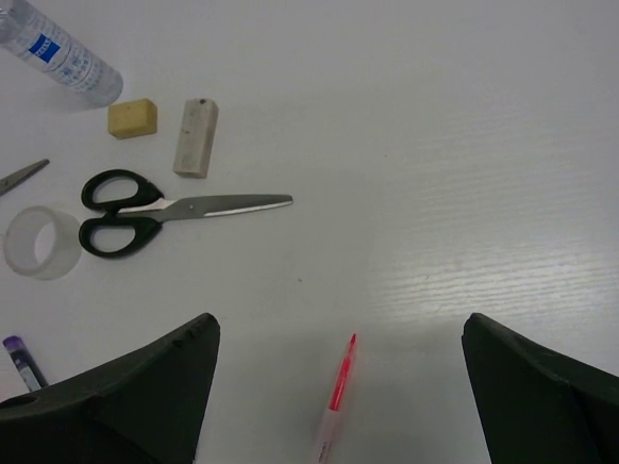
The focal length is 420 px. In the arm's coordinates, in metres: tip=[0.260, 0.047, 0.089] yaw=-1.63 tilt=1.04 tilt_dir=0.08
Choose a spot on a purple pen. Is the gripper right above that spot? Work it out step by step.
Purple pen: pixel (22, 359)
Going straight down, the gripper lands at: (382, 328)
Error right in the picture ≈ -0.255 m
Error up in the picture ≈ -0.019 m
Picture right, in the arm's axes = (cos(yaw), sin(yaw)) = (cos(-1.63), sin(-1.63)) = (-0.059, -0.998)
Picture up, in the arm's axes = (-sin(yaw), cos(yaw)) = (0.998, -0.059)
Move = error right × picture right + error up × picture up = -0.255 × (-0.059, -0.998) + (-0.019) × (0.998, -0.059) = (-0.004, 0.256) m
Target = tip + move = (0.260, 0.047) + (-0.004, 0.256) = (0.256, 0.303) m
Distance to move = √((-0.004)² + 0.256²) = 0.256 m
Lined up (within 0.02 m)? 0.256 ≥ 0.02, so no
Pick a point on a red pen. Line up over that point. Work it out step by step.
Red pen: pixel (332, 415)
Going straight down, the gripper lands at: (382, 328)
Error right in the picture ≈ -0.031 m
Error up in the picture ≈ -0.050 m
Picture right, in the arm's axes = (cos(yaw), sin(yaw)) = (cos(-1.63), sin(-1.63)) = (-0.059, -0.998)
Picture up, in the arm's axes = (-sin(yaw), cos(yaw)) = (0.998, -0.059)
Move = error right × picture right + error up × picture up = -0.031 × (-0.059, -0.998) + (-0.050) × (0.998, -0.059) = (-0.048, 0.034) m
Target = tip + move = (0.260, 0.047) + (-0.048, 0.034) = (0.212, 0.081) m
Distance to move = √((-0.048)² + 0.034²) = 0.059 m
Lined up before moving (within 0.02 m)? 0.059 ≥ 0.02, so no
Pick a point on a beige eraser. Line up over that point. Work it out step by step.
Beige eraser: pixel (135, 117)
Going straight down, the gripper lands at: (382, 328)
Error right in the picture ≈ -0.171 m
Error up in the picture ≈ 0.150 m
Picture right, in the arm's axes = (cos(yaw), sin(yaw)) = (cos(-1.63), sin(-1.63)) = (-0.059, -0.998)
Picture up, in the arm's axes = (-sin(yaw), cos(yaw)) = (0.998, -0.059)
Move = error right × picture right + error up × picture up = -0.171 × (-0.059, -0.998) + 0.150 × (0.998, -0.059) = (0.160, 0.162) m
Target = tip + move = (0.260, 0.047) + (0.160, 0.162) = (0.420, 0.209) m
Distance to move = √(0.160² + 0.162²) = 0.228 m
Lined up before moving (within 0.02 m)? 0.228 ≥ 0.02, so no
